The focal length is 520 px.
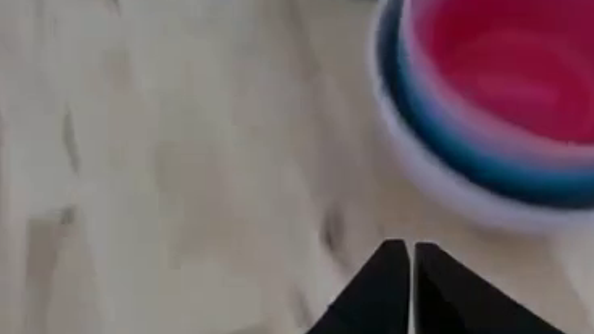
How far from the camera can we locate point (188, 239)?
32.5cm

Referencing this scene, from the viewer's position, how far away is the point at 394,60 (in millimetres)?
270

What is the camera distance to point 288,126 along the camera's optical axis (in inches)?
13.93

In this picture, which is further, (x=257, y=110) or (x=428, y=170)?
(x=257, y=110)

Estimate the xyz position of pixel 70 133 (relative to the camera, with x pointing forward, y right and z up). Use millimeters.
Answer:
(357, -144, 21)

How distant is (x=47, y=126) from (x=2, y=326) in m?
0.125

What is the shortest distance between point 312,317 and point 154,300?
9.1 centimetres

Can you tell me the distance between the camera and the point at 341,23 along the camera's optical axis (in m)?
0.387

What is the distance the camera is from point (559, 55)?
29.2 centimetres

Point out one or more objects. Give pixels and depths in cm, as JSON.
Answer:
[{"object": "pale outer bowl", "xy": [546, 50], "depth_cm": 29.4}]

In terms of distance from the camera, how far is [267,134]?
1.153ft

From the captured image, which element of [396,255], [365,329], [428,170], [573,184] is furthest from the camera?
[428,170]

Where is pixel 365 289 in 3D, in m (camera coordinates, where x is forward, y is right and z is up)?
(0.079, 0.011, -0.019)

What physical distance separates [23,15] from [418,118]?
11.79 inches

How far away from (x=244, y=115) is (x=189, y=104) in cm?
3.8

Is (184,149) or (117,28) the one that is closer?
(184,149)

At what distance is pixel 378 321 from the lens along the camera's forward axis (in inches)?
2.69

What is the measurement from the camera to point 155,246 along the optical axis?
1.064 feet
